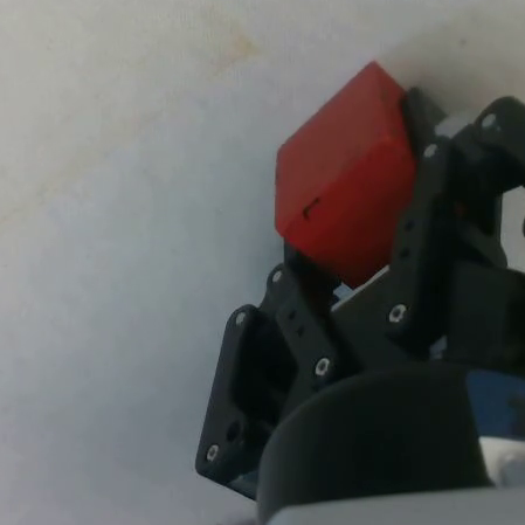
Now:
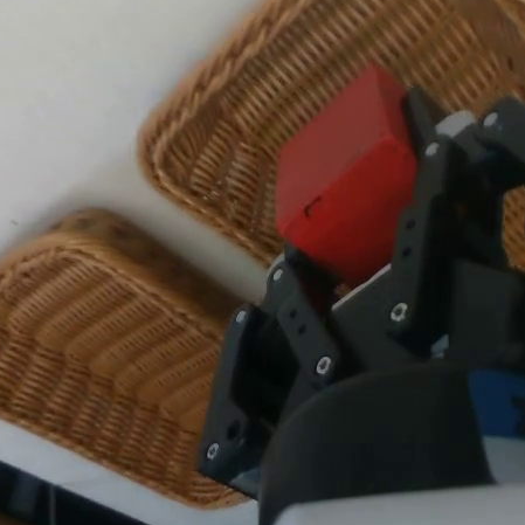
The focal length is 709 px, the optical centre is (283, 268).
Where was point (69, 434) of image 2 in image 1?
out of view
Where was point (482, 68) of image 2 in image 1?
out of view
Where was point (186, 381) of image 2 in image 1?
out of view
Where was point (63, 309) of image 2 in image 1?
out of view
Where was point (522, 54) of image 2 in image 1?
out of view
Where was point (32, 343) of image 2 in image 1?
out of view
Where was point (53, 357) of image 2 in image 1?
out of view
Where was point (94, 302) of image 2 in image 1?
out of view
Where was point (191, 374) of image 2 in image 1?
out of view
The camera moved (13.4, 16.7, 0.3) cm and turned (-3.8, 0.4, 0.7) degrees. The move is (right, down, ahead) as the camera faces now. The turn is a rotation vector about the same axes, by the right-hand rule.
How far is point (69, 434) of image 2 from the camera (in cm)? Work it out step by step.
Same point in image 1: out of view, so can't triangulate
Depth: about 55.2 cm
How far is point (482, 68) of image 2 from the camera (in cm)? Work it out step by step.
Same point in image 1: out of view, so can't triangulate
Depth: about 36.9 cm
